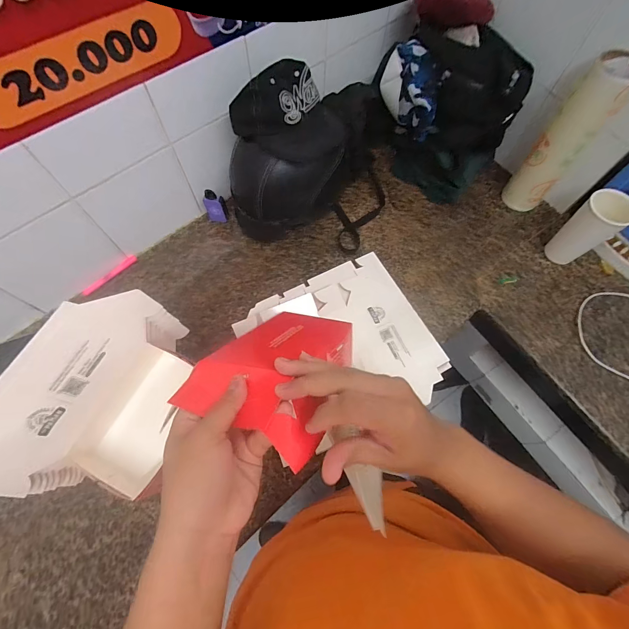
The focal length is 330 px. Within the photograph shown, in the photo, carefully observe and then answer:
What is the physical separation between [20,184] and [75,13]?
0.847 feet

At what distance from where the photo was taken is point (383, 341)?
65.4 centimetres

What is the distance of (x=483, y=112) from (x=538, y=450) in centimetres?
80.9

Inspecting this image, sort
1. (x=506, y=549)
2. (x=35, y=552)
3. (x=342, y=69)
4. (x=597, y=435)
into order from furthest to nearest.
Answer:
(x=342, y=69), (x=597, y=435), (x=35, y=552), (x=506, y=549)

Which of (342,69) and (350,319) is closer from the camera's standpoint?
(350,319)

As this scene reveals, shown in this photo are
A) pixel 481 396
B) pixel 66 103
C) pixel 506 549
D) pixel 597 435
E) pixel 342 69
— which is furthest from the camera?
pixel 481 396

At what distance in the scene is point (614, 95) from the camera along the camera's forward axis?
0.560 m

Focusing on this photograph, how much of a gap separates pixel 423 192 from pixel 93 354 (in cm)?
77.7

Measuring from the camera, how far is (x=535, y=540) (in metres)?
0.322

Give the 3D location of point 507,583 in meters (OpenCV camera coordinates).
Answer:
(0.131, 0.184, 0.226)

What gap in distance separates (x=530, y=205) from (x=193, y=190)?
789mm

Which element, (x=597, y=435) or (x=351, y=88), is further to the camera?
(x=351, y=88)

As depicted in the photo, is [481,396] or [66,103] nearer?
[66,103]

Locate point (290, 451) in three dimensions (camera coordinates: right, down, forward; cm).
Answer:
(-2.0, 11.2, 27.0)

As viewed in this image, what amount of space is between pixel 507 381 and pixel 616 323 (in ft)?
0.819

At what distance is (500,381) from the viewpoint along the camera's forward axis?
2.745 ft

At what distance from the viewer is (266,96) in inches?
22.70

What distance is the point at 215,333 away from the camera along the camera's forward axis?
702 millimetres

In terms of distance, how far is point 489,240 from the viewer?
771 millimetres

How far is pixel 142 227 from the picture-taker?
0.733 meters

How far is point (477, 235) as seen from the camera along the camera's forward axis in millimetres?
773

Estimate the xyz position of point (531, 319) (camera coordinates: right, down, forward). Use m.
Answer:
(0.457, 0.010, 0.699)

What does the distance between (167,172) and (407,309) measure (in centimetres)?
56.5
